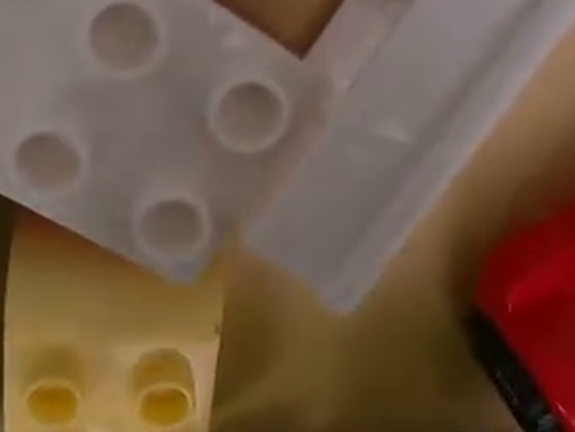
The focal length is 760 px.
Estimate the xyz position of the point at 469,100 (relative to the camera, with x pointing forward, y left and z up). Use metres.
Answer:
(0.084, -0.019, 0.013)

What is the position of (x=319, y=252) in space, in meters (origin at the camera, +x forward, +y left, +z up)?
(0.089, -0.003, -0.004)

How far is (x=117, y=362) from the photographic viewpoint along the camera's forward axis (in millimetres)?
114

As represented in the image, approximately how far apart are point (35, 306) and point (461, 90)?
0.07m

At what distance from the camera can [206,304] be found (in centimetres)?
11.6

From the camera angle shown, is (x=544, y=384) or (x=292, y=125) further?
(x=544, y=384)

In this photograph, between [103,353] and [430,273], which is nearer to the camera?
[103,353]

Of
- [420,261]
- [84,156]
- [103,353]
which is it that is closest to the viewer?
[84,156]

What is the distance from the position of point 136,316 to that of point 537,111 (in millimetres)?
74

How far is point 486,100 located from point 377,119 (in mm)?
12

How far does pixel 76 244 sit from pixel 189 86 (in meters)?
0.04

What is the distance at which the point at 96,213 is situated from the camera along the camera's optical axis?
9.0cm

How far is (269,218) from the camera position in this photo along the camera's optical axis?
8.8cm

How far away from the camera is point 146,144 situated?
0.287ft

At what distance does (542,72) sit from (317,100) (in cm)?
5.7

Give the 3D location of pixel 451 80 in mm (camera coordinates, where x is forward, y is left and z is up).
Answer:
(83, -17, 15)

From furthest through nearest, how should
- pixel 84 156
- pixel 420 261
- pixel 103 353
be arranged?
1. pixel 420 261
2. pixel 103 353
3. pixel 84 156

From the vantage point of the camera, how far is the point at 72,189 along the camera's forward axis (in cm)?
8.8

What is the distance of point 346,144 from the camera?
8.5 centimetres

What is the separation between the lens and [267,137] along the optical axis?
88 millimetres

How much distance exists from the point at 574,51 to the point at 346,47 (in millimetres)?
48

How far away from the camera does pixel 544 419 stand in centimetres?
12.3

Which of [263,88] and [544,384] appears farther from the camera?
[544,384]
